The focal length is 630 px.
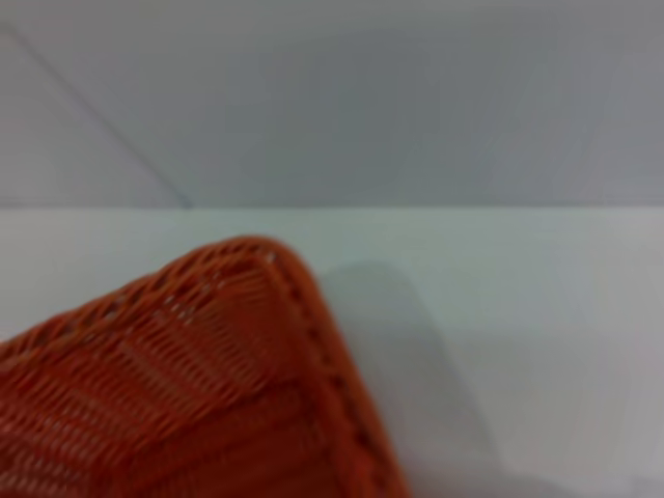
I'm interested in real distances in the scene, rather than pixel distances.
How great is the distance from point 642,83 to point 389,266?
168 millimetres

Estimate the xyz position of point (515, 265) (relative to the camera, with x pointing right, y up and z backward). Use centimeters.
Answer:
(9.8, -0.8, -35.2)

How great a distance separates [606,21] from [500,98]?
56mm

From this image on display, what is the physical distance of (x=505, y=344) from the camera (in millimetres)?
331

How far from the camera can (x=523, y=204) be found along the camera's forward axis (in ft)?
1.186

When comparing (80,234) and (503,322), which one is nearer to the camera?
(503,322)

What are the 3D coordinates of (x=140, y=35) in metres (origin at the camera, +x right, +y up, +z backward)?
(-0.093, 0.101, -0.298)

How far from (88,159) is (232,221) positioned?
10.2cm

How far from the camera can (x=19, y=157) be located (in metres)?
0.439

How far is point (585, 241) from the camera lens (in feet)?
1.134

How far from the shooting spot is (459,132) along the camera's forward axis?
0.311 meters

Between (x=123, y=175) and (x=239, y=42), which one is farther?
(x=123, y=175)

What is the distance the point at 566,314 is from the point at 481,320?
43 mm

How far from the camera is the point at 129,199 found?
454 millimetres

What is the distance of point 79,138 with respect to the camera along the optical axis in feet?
1.302

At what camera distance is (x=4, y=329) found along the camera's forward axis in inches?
17.70

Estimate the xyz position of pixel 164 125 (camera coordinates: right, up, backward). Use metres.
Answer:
(-0.099, 0.071, -0.359)

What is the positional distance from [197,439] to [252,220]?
0.469 ft

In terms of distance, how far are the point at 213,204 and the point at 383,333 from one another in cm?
15.5

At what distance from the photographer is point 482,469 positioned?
30.3 cm

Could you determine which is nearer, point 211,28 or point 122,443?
point 211,28
